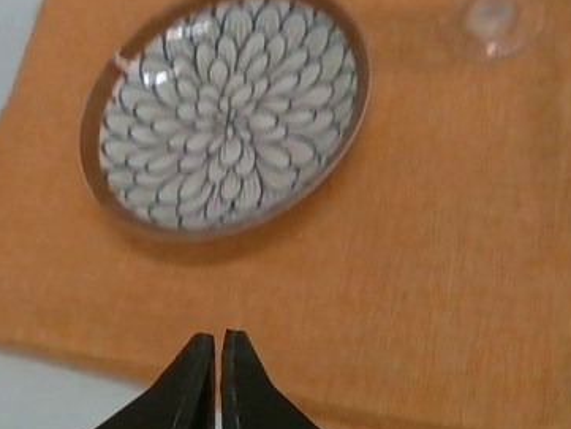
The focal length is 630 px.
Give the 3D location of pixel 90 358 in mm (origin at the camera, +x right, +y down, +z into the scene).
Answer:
(-121, 89, 375)

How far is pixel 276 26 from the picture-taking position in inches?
17.93

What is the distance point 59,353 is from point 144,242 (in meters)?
0.09

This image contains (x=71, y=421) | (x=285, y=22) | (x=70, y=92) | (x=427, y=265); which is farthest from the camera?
(x=70, y=92)

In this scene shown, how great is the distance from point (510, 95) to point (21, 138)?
1.182 feet

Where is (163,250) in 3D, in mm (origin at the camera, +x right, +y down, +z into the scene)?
(-82, 25, 414)

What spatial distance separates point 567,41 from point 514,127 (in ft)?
0.20

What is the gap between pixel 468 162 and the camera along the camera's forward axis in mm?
380

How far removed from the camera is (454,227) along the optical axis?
36.2cm

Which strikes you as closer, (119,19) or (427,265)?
(427,265)

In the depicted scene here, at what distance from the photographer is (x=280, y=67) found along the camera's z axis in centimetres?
44.8

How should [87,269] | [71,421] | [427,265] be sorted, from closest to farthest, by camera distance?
[427,265]
[71,421]
[87,269]

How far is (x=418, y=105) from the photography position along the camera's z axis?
40.9 centimetres

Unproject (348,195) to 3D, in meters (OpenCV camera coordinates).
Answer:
(0.038, -0.011, 0.392)

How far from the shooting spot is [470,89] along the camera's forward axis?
405 millimetres

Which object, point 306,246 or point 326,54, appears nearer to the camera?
point 306,246

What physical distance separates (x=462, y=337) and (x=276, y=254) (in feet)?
0.40

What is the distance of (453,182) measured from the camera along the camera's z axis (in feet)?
1.23

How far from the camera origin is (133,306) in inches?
15.56

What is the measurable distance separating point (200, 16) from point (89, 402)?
0.29m

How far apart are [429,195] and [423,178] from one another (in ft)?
0.04

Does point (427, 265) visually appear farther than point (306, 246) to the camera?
No

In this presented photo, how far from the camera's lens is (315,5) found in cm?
43.4
